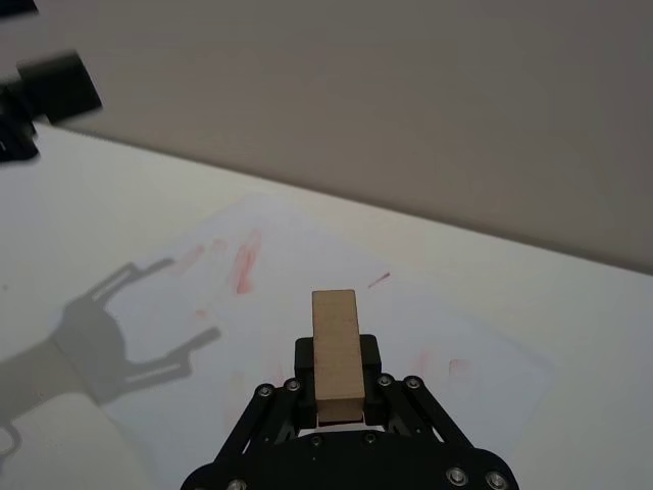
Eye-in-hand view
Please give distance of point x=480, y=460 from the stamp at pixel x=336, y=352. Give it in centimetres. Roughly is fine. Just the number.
6
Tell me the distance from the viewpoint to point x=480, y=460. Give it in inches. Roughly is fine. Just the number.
4
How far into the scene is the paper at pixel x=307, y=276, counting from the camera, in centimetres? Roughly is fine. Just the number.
30
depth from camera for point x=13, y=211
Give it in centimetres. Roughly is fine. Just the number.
35
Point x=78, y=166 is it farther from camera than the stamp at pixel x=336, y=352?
Yes.
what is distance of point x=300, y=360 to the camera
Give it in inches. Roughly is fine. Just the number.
6
